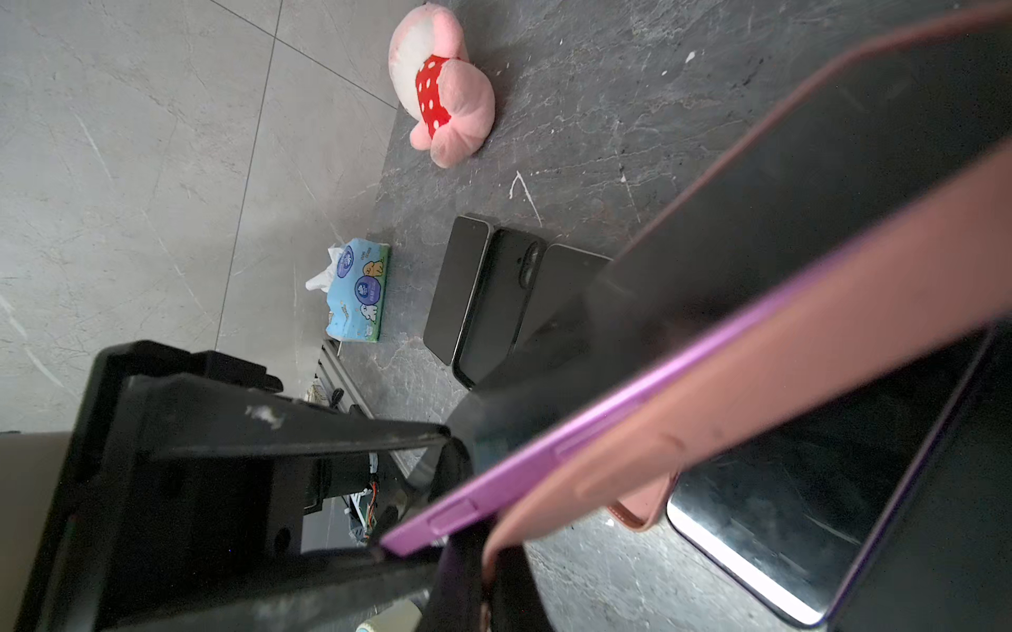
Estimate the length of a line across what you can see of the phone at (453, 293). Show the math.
Real size ≈ 15.0 cm
Opposite edges: (436, 355), (475, 218)
Size in pixels = √((475 − 436)² + (355 − 218)²) = 142 px
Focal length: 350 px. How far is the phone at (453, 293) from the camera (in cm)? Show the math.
Distance from the camera = focal length × real size / size in pixels = 350 × 15.0 / 142 = 37.0 cm
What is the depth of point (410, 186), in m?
0.508
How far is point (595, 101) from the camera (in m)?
0.286
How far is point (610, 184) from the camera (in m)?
0.266
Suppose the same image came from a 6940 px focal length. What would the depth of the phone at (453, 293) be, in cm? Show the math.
Distance from the camera = focal length × real size / size in pixels = 6940 × 15.0 / 142 = 733.1 cm
